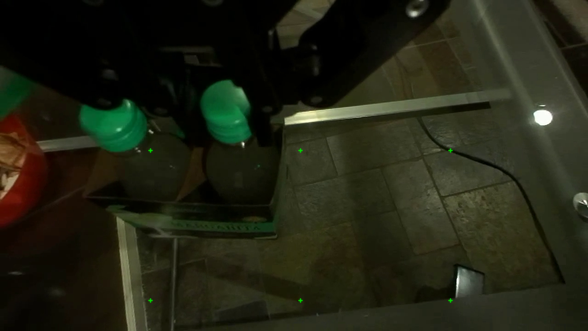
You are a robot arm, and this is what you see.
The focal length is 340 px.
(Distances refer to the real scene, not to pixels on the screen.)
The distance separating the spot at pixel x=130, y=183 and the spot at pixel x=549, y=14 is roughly 186 centimeters.
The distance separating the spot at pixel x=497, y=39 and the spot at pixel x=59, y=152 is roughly 52 centimeters.
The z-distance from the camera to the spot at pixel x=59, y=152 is 36 centimeters.
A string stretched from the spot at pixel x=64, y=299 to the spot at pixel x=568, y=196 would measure 53 centimeters.
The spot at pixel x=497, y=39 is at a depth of 41 centimeters.
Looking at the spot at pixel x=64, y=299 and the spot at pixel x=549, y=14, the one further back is the spot at pixel x=549, y=14.
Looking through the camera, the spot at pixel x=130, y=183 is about 18 centimeters away.
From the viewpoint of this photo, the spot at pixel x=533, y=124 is 36 centimeters away.
